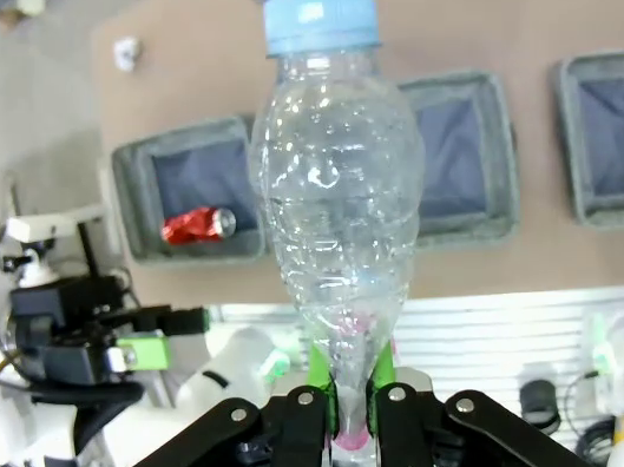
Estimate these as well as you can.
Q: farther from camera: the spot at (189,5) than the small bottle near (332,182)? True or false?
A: True.
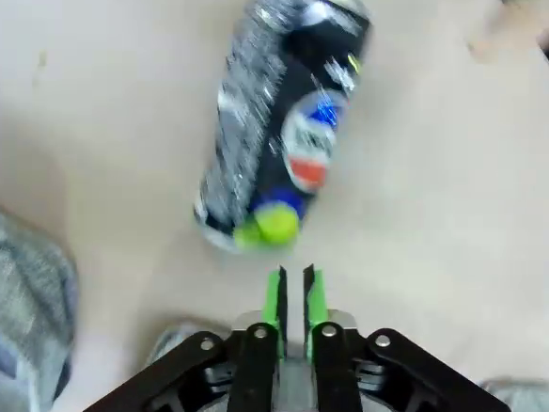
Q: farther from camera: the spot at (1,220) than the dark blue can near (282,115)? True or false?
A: True.
